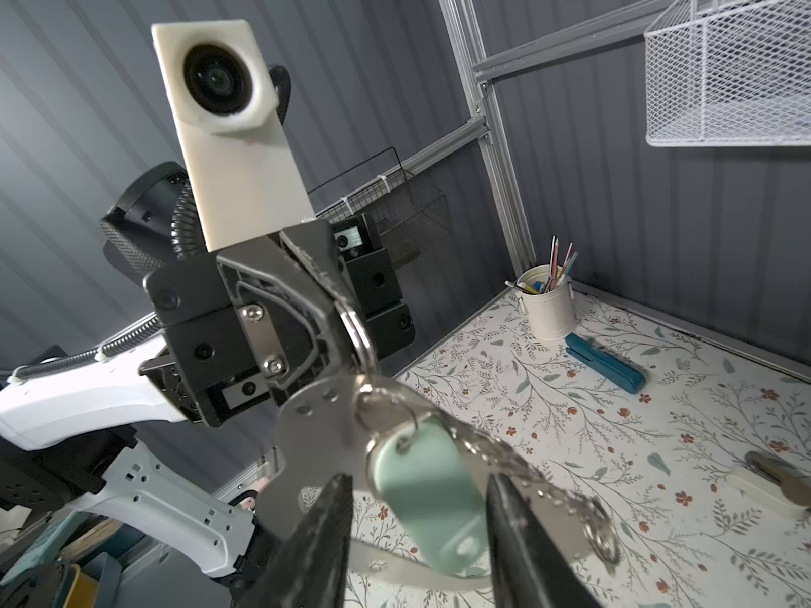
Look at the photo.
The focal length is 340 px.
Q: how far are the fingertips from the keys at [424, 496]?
11 millimeters

